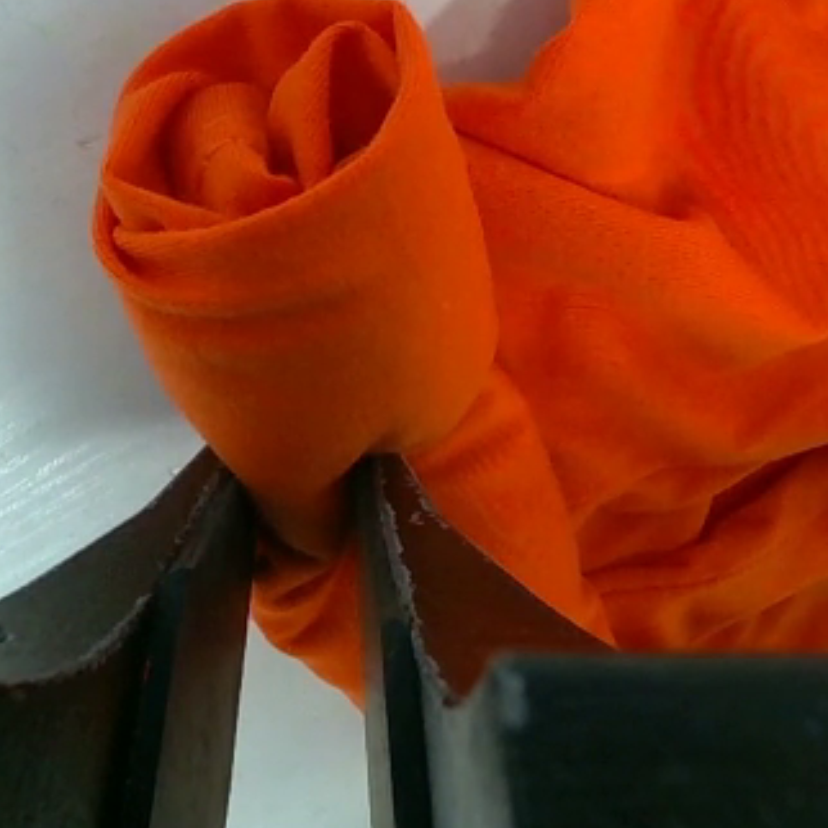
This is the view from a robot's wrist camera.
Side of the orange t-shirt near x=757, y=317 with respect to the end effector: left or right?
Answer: Right, that's it.
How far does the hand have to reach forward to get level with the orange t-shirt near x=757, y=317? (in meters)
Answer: 0.021 m or so.
